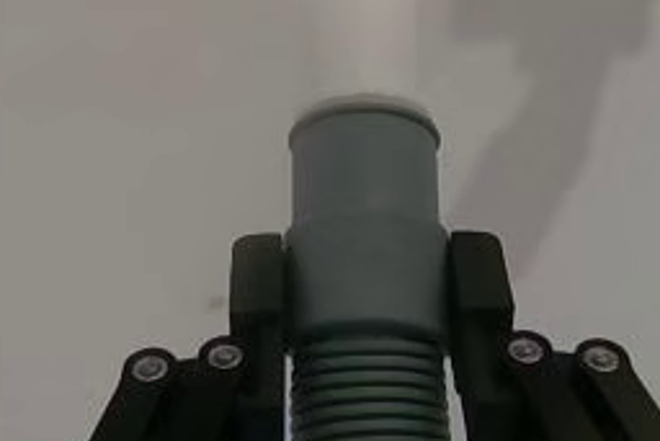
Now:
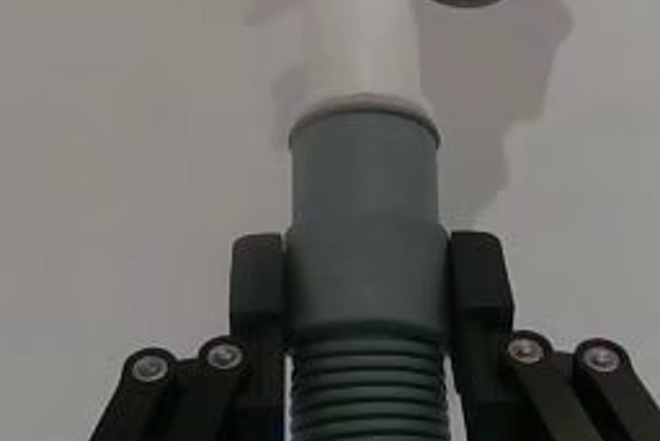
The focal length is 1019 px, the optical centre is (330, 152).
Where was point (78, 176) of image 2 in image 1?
[256, 12]
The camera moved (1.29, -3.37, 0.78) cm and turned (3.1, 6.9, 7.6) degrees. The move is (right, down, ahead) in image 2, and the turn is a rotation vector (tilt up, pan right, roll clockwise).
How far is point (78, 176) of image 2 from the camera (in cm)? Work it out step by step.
Same point in image 1: (256, 12)
Lens distortion: small
Corrected for the turn = (256, 12) rotated by (-3.1, -6.9, -7.6) degrees = (118, 85)
Parallax in y = 85 - 176 = -91 px
Pixels from centre = 85 - 152 = -67 px
Depth = (focal length * move down - pixels from centre * move ahead) / parallax = (1019 * (-3.37) - (-67) * 0.78) / (-91) = (-3434.03 - (-52.26)) / (-91) = -3381.77 / (-91) = 37.2 cm
